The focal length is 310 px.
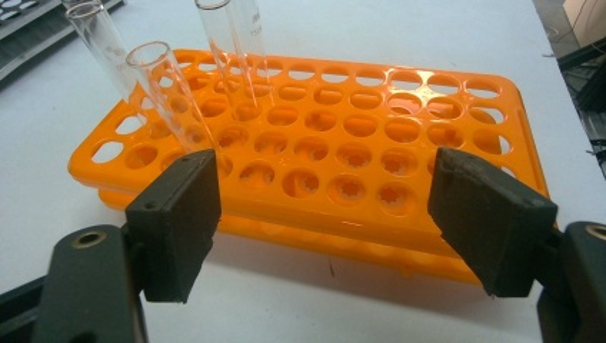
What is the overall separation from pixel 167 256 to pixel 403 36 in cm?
31.9

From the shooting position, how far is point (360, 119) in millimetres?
178

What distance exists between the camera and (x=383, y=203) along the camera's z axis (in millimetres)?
143

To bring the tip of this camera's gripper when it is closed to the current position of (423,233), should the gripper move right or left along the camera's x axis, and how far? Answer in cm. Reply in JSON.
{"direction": "right", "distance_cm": 4.2}

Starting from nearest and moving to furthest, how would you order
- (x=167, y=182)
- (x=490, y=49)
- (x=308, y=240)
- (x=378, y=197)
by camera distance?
1. (x=167, y=182)
2. (x=378, y=197)
3. (x=308, y=240)
4. (x=490, y=49)

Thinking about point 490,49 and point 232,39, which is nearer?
point 232,39

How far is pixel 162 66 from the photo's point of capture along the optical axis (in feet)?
0.43

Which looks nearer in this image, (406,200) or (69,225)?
(406,200)

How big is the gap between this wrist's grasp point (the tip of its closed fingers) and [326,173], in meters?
0.04

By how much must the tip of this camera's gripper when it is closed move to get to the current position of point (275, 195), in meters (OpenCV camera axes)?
(-0.022, 0.005, 0.035)

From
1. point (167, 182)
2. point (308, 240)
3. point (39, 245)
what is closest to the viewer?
point (167, 182)

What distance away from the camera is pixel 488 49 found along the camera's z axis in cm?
29.1

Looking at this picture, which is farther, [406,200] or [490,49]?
[490,49]

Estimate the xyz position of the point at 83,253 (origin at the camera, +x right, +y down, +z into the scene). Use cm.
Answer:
(-4.3, 1.6, 6.1)

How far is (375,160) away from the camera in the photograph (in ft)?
0.51

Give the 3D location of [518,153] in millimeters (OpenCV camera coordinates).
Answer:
(106, -9, 151)

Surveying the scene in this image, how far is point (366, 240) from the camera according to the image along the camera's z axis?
0.460ft

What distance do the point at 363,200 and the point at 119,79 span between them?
137 mm

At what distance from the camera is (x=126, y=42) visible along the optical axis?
1.132 ft

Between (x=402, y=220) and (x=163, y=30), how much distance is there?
1.158 feet

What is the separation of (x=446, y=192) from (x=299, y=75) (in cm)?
18.0

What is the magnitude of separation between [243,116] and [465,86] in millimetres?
134

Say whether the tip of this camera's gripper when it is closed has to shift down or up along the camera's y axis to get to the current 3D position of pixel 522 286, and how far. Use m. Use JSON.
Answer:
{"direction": "down", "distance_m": 0.021}

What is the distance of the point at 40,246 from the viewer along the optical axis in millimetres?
192

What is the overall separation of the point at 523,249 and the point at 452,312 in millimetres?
103

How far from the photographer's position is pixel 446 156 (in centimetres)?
9.3

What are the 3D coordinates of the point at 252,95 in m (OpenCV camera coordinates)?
(-0.028, -0.043, 0.175)
